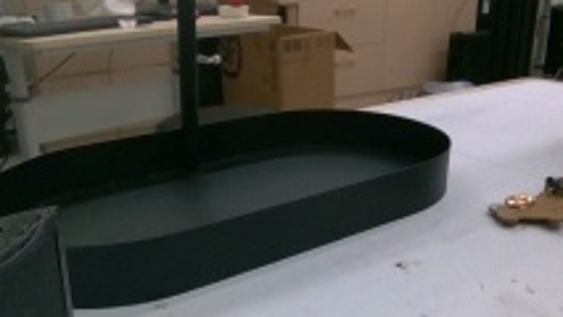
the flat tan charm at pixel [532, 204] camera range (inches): 13.2
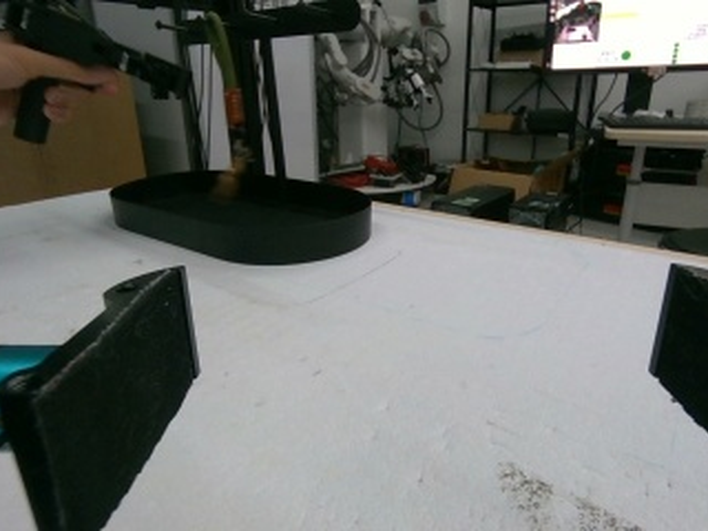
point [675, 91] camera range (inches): 99.1
